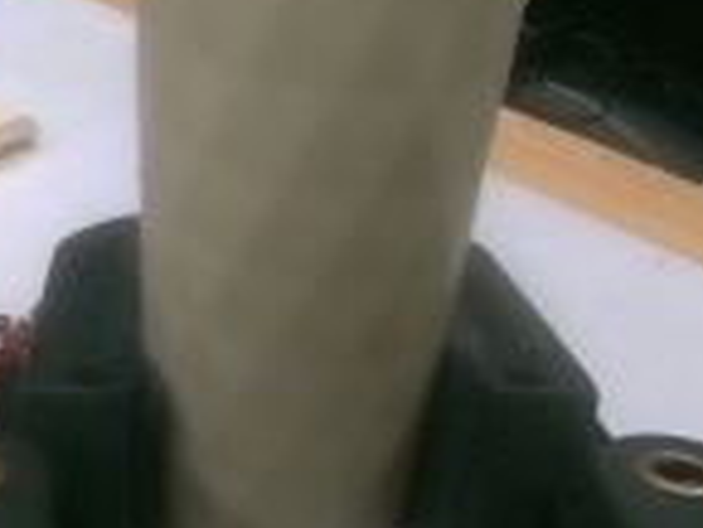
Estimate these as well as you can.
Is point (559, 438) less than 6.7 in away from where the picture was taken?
yep
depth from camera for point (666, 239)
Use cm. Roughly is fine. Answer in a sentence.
In this image, the depth of point (666, 239) is roughly 49 cm.
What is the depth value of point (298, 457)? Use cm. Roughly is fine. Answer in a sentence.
Point (298, 457) is at a depth of 8 cm.
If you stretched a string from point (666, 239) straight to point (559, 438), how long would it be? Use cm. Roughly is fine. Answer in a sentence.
The vector from point (666, 239) to point (559, 438) has a length of 43 cm.
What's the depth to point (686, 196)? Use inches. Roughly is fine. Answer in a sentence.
Seen from the camera, point (686, 196) lies at a depth of 21 in.
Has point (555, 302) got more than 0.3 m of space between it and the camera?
yep
